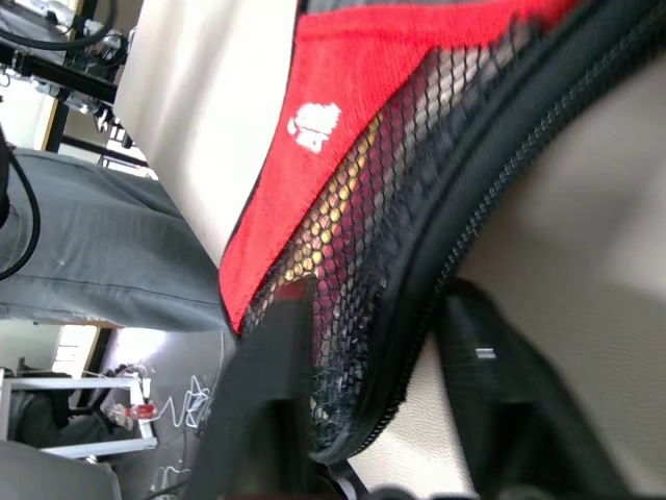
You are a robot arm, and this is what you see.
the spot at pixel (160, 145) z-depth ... 0.39m.
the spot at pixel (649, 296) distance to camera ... 0.08m.
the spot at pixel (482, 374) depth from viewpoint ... 0.07m.
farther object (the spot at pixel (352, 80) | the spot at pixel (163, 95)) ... The spot at pixel (163, 95).
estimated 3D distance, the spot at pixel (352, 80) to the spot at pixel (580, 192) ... 0.07m.
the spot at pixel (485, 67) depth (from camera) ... 0.09m.
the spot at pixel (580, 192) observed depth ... 0.09m.
